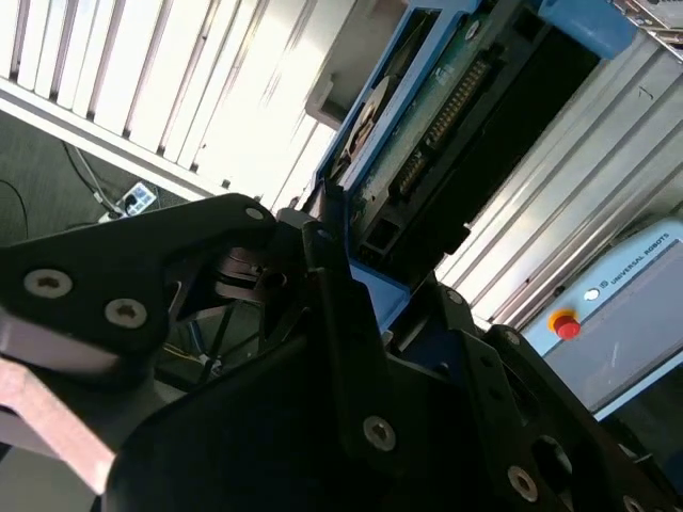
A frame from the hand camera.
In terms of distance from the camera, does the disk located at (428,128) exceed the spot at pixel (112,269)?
yep

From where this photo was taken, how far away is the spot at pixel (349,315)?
roughly 3.4 in

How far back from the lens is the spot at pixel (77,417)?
roughly 2.4 in

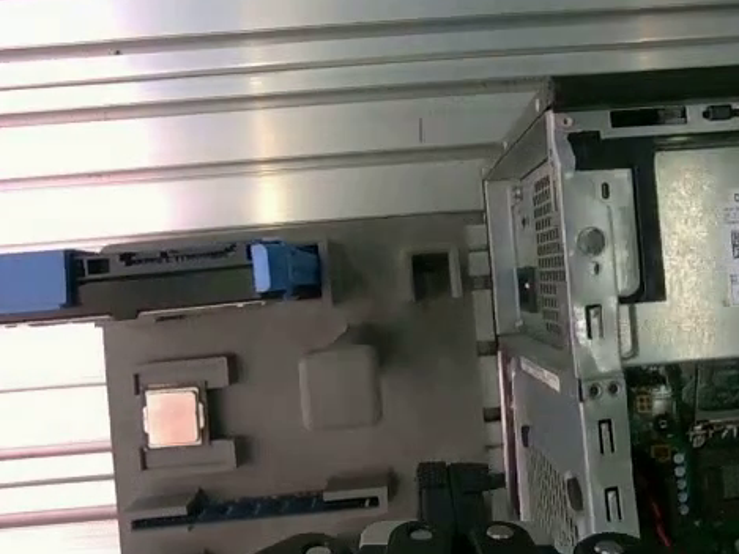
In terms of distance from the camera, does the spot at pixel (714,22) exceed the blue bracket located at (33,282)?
yep

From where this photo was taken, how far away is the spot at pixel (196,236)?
roughly 15.1 in

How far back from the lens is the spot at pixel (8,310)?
roughly 8.8 in

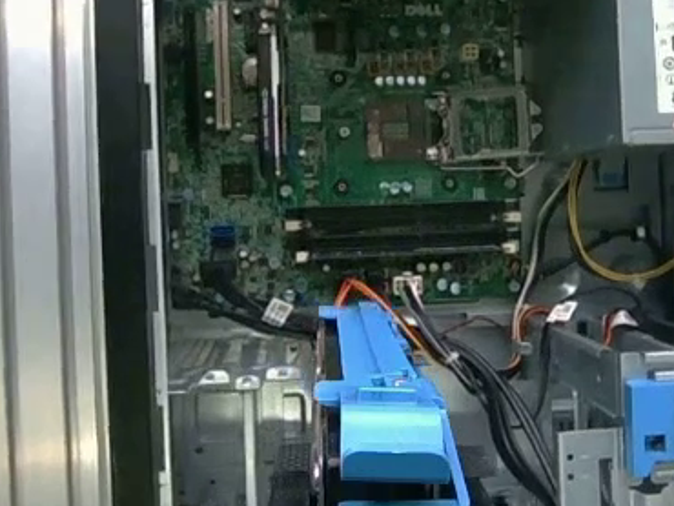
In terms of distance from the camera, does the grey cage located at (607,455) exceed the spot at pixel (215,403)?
nope

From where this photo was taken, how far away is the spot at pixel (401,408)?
roughly 5.3 in

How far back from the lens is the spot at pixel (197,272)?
roughly 19.2 in

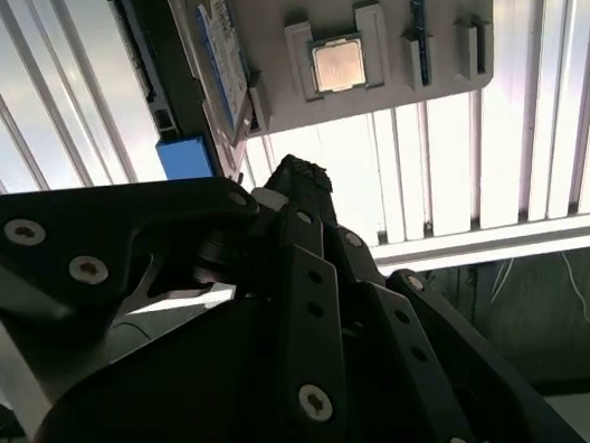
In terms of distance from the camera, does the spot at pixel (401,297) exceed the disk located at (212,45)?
nope

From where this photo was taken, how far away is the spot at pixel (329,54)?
roughly 11.7 in

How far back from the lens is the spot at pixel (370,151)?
roughly 14.1 in

